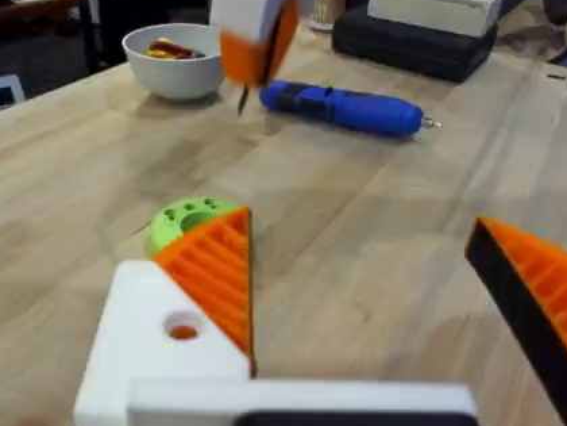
The range from the camera to the spot at 43,256 is 40.6 centimeters.
The spot at 290,314 and the spot at 195,287 sit about 23.8 centimeters from each other.
The range from the camera to the spot at 326,355 is 35.2 centimeters.
Comparing the spot at 427,321 and the spot at 195,287, the smaller distance from the camera belongs to the spot at 195,287.
From where the picture was taken, the spot at 290,314 is about 37.9 centimeters away.
Of the spot at 259,135 and the spot at 57,31, the more remote from the camera is the spot at 57,31.
